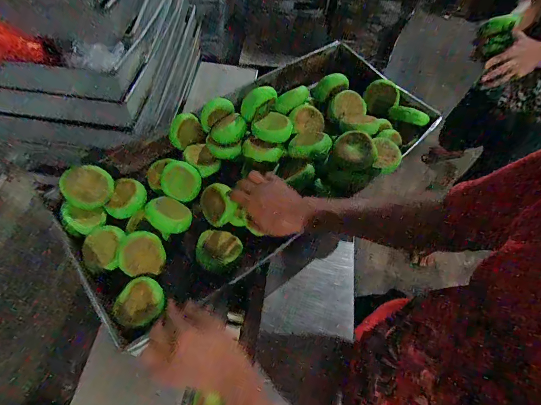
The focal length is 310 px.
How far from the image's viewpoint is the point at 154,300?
0.543 meters

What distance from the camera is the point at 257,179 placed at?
0.528 m

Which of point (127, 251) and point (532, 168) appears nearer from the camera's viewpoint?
point (532, 168)

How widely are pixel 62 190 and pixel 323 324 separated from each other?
0.552 metres

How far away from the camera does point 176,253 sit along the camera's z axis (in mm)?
576

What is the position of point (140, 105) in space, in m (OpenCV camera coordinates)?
(-0.276, -0.205, 0.655)

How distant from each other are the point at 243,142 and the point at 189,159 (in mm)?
120

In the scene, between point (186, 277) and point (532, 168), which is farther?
point (186, 277)

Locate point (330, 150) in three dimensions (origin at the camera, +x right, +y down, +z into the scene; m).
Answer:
(0.122, -0.106, 0.633)

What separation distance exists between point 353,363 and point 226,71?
81.3cm

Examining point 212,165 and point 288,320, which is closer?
point 288,320

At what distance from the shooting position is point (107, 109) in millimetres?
638

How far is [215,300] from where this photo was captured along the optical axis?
0.560 metres

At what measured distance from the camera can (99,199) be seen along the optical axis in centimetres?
61.1

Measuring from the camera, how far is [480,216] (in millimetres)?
504

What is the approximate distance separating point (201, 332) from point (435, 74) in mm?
690

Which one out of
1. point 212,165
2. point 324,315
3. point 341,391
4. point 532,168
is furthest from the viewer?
point 212,165

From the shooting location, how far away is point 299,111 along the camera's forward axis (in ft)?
2.162

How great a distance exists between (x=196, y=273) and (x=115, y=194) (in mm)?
235

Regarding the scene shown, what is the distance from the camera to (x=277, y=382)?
1.704ft

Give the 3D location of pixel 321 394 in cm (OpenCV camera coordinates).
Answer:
(8.5, 31.8, 51.1)

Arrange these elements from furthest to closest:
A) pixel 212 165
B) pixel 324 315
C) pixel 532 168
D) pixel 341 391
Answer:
pixel 212 165 → pixel 324 315 → pixel 341 391 → pixel 532 168

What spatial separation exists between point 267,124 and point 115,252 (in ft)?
1.272
